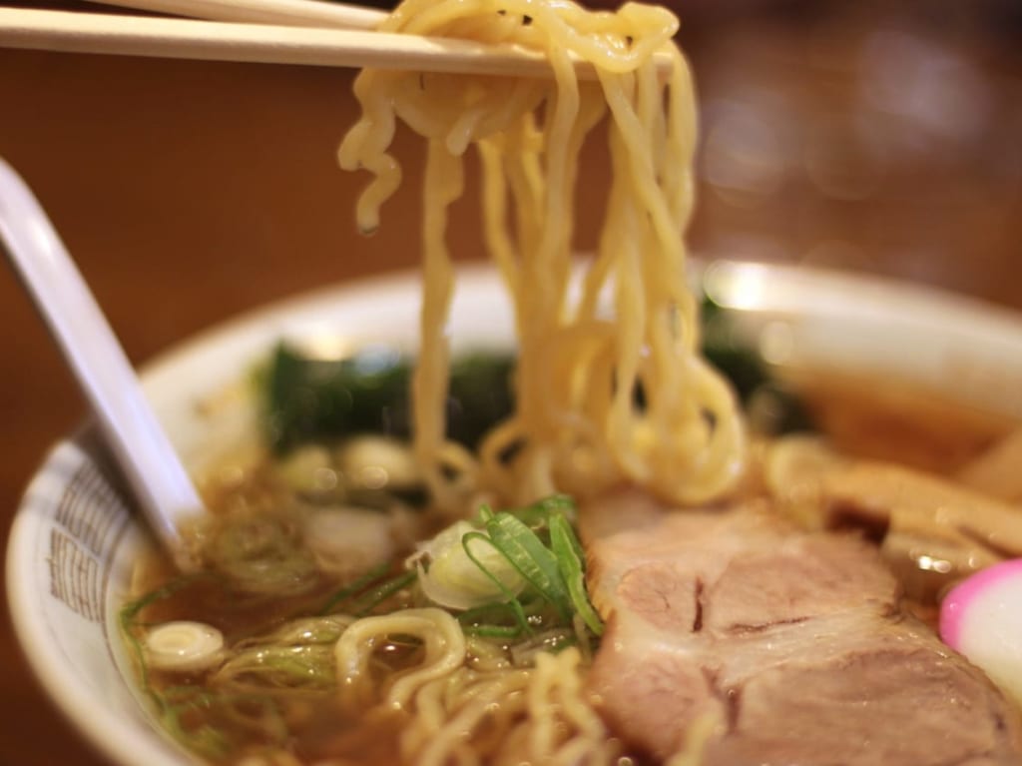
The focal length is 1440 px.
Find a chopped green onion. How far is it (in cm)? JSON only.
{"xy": [573, 569], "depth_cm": 25.9}
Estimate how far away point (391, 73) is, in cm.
25.9
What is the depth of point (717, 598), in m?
0.26
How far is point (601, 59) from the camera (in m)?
0.26
